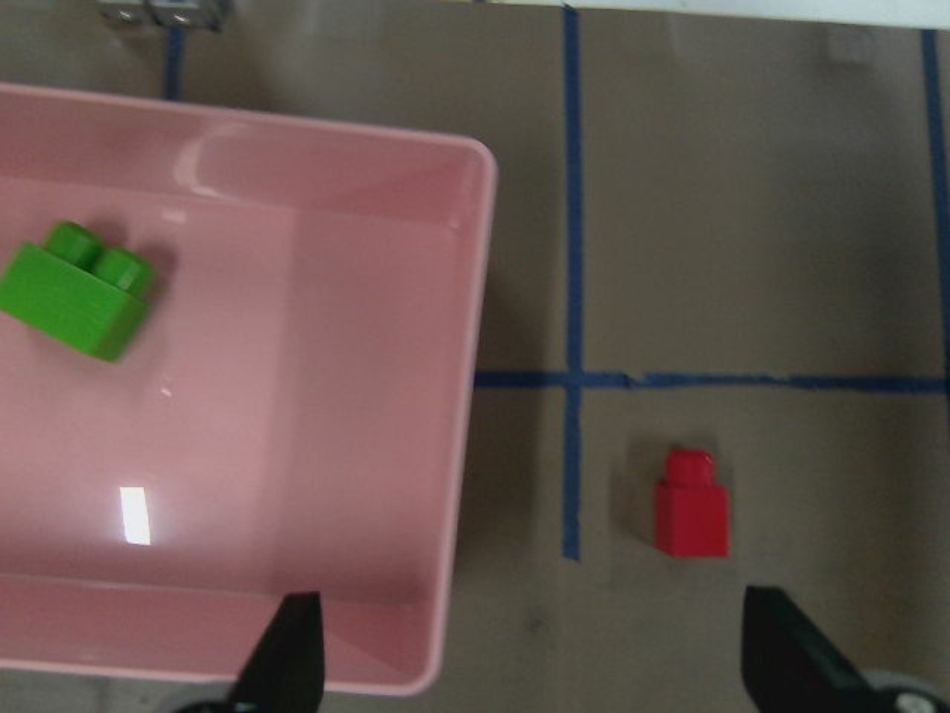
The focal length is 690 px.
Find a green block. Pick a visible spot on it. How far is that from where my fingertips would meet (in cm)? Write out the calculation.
Where the fingertips would meet: pixel (530, 610), depth ≈ 16.0 cm
Green block: pixel (74, 288), depth ≈ 33.1 cm
Ahead = object depth − fingertip depth = 33.1 − 16.0 = 17.1 cm
Right of the fingertips ≈ -20.8 cm
Down from the fingertips ≈ -9.0 cm
Distance = √(ahead² + right² + down²) = √(17.1² + (-20.8)² + (-9.0)²) = 28.4 cm
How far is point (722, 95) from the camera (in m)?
0.393
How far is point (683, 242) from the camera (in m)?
0.379
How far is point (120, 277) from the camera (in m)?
0.336
